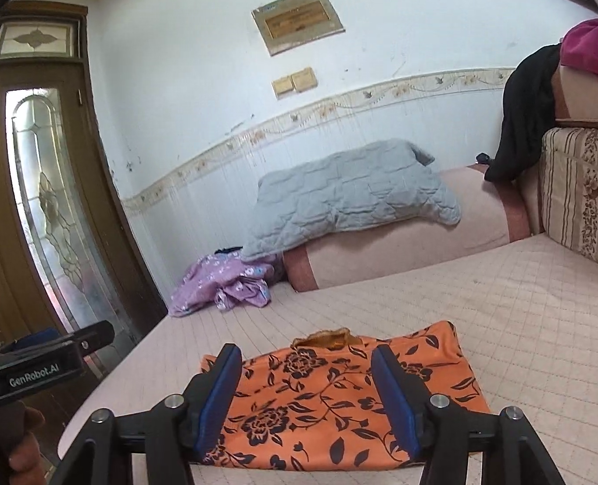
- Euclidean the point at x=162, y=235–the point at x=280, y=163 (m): 0.732
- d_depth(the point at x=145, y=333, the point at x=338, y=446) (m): 0.913
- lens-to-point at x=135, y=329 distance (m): 1.107
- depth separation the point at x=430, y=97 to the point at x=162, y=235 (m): 0.448
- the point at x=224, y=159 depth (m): 1.118
